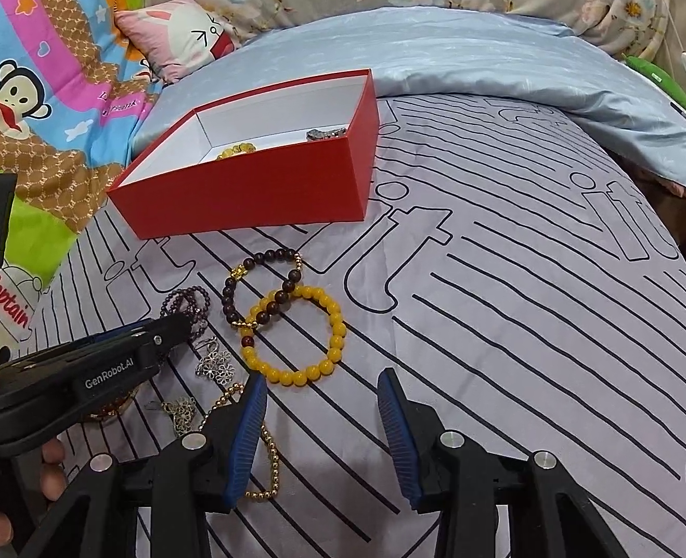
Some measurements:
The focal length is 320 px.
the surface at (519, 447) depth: 11.6cm
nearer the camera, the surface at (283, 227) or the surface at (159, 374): The surface at (159, 374)
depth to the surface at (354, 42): 56.1cm
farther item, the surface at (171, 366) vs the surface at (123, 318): The surface at (123, 318)
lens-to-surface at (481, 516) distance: 4.9cm
